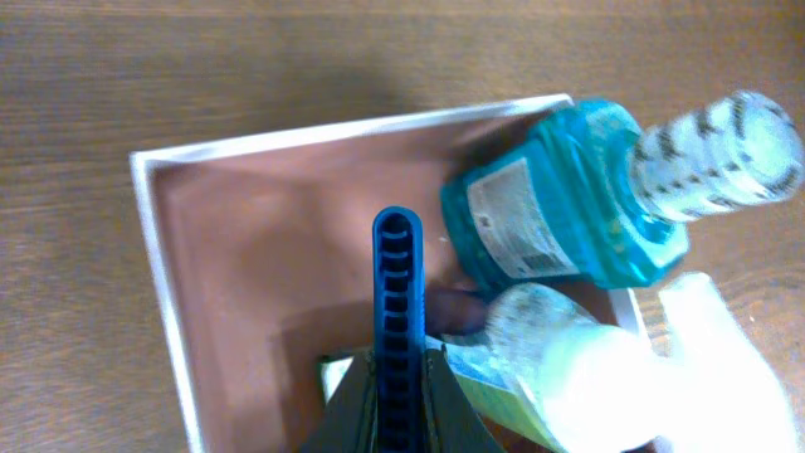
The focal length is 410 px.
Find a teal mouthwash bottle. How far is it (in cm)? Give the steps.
Pixel: (574, 209)
Edges: (618, 105), (628, 286)
Size in pixels = sqrt((628 - 618)**2 + (286 - 105)**2) = 181 px
Real size ~ 7.0 cm
Distance = focal length * real size / size in pixels = 410 * 7.0 / 181 = 15.9 cm
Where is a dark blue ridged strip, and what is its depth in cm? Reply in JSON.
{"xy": [400, 359], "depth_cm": 8.5}
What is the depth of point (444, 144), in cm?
22.5
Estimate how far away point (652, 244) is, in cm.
14.8
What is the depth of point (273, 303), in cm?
23.0
